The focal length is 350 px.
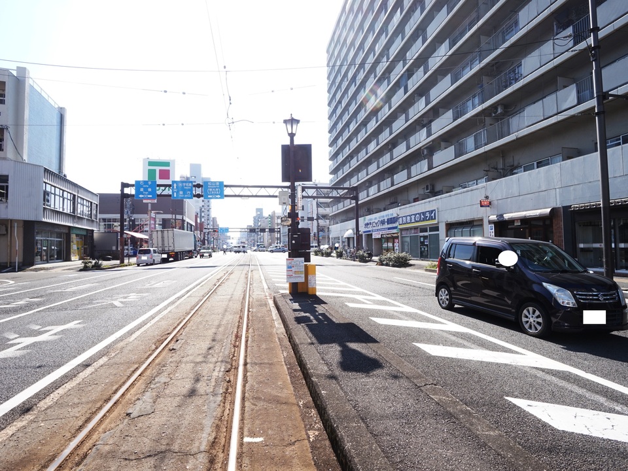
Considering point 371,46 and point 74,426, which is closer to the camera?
point 74,426

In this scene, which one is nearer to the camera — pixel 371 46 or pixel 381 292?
pixel 381 292

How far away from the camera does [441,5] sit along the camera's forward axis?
29.0 m

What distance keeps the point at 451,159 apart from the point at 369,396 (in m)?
25.4

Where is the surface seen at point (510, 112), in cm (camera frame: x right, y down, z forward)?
(1207, -753, 2158)

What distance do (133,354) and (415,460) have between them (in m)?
4.50

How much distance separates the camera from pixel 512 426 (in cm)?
305

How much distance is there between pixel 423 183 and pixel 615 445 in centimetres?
3078

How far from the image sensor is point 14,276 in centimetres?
2208

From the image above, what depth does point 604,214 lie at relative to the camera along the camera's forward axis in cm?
1009

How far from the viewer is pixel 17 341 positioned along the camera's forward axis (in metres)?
6.00

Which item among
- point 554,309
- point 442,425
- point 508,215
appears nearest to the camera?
point 442,425

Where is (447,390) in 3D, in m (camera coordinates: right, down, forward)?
(1.43, 1.66, 3.78)

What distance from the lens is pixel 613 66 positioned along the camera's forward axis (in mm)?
14664

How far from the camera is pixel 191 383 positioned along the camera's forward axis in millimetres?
4215

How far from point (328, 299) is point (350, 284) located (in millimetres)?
4456

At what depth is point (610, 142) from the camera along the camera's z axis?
618 inches

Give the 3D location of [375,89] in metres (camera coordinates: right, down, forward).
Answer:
(7.35, -17.49, 42.22)

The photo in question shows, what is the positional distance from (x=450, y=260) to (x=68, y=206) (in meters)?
37.6

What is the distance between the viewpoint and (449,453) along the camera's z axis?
2572mm

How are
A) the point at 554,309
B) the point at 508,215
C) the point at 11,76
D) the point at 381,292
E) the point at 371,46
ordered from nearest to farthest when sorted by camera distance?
the point at 554,309
the point at 381,292
the point at 508,215
the point at 11,76
the point at 371,46

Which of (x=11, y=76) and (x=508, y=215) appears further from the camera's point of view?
(x=11, y=76)

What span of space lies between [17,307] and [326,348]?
30.9ft
